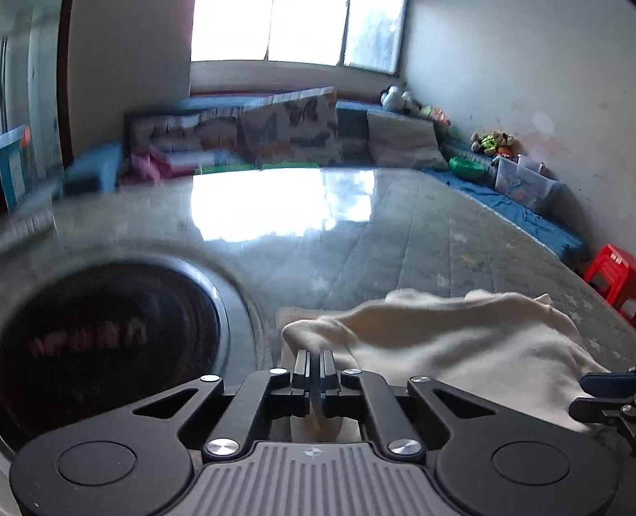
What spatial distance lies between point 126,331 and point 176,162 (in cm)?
140.1

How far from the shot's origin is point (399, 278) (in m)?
0.31

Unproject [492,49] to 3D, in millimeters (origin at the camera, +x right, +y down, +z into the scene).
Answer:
(1414, -1745, 1828)

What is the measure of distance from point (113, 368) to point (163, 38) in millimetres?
2010

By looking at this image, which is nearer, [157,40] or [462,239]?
[462,239]

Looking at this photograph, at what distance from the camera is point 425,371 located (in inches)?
6.85

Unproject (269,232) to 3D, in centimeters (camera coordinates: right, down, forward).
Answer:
(-5.7, -3.1, 36.9)

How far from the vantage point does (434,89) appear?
100.01 inches

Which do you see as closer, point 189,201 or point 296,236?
point 296,236

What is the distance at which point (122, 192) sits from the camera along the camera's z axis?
0.45 m

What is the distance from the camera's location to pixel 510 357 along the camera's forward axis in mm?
187

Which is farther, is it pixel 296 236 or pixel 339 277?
pixel 296 236

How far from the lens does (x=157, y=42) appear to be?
1364 mm

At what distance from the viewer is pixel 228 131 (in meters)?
1.65

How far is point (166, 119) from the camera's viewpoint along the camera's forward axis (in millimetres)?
1509

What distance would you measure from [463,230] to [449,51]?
2785mm

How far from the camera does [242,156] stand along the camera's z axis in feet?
5.66

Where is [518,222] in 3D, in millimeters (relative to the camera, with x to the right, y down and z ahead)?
(1104, -215, 1462)

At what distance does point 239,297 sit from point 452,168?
84.99 inches

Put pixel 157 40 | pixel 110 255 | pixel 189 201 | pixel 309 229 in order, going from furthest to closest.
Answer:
pixel 157 40, pixel 189 201, pixel 309 229, pixel 110 255

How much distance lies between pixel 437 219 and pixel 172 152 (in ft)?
4.87

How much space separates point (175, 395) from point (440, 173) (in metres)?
2.22

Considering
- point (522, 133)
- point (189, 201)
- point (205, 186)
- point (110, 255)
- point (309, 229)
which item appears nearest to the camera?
point (110, 255)
